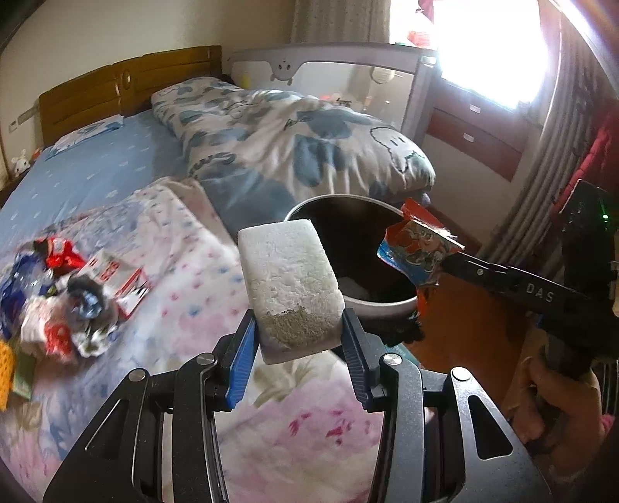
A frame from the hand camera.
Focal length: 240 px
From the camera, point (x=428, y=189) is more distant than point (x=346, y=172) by 5.9 in.
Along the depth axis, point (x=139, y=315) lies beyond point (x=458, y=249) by 1.8 in.
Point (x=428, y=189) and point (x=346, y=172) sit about 12.1 in from each other.
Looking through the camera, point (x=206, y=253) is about 10.3 in away.
